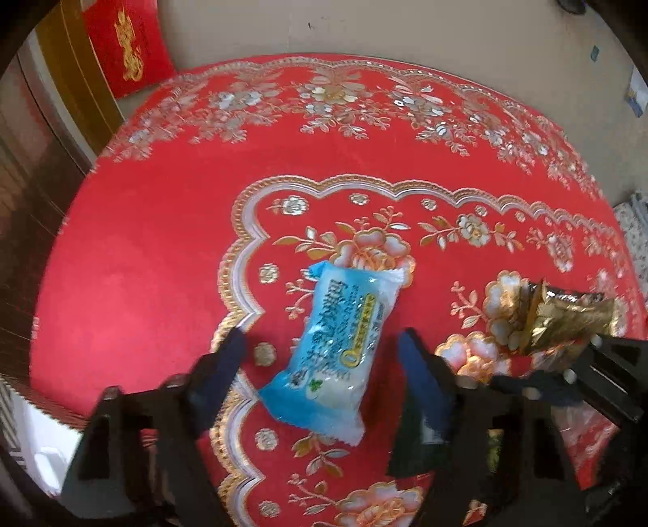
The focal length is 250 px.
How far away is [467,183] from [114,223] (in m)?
0.291

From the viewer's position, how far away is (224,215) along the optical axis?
149 mm

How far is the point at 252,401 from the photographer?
0.349 ft

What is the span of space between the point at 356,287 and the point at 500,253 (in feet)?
0.397

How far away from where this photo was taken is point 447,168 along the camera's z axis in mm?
177

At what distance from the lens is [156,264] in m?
0.134

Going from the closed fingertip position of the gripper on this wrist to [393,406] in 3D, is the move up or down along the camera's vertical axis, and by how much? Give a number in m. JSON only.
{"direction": "down", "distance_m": 0.035}

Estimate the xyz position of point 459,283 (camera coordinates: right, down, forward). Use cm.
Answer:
(8.5, 1.0, 13.6)

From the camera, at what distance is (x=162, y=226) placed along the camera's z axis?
0.145 meters

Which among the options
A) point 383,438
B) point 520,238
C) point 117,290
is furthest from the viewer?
point 520,238

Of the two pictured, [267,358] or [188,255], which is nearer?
[267,358]

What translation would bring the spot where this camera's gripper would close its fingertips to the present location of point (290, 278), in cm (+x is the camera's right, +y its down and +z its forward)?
(-1.6, -2.9, 0.3)

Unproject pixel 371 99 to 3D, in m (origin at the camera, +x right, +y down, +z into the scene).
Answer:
(0.054, -0.178, 0.217)

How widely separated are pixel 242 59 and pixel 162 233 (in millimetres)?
329

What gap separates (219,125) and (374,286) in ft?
0.658

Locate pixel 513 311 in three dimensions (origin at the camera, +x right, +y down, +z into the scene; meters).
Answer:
(0.129, 0.030, 0.129)

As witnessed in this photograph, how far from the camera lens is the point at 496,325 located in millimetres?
125

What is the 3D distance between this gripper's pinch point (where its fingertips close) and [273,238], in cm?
6.0

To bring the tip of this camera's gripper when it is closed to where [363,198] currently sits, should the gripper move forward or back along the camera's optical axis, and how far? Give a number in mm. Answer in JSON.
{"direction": "forward", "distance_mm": 26}

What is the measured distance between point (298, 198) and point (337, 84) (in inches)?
7.21

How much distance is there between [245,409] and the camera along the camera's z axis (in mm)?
105

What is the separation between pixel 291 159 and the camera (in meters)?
0.171

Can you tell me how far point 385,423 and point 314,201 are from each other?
0.442 feet

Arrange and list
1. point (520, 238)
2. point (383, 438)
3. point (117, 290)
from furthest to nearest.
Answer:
point (520, 238), point (117, 290), point (383, 438)

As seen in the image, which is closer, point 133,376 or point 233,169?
point 133,376

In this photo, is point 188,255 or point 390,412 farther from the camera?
point 188,255

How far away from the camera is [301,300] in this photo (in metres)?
0.128
